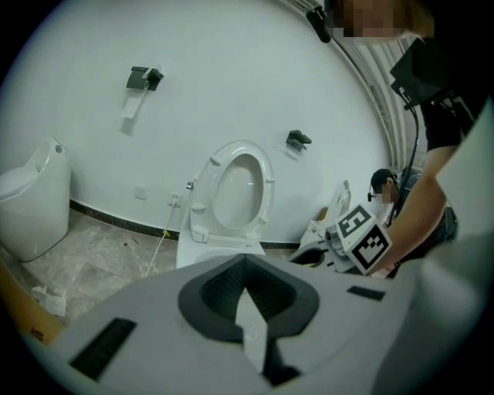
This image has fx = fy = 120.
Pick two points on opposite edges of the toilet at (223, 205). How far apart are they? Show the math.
Physical span ≈ 35.0 cm
Edges: (189, 199), (269, 214)
Span in the image = √((269 - 189)² + (214 - 199)²) = 81 px
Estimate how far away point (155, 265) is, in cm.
57.6
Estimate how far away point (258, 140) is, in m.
0.770
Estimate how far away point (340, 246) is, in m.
0.149
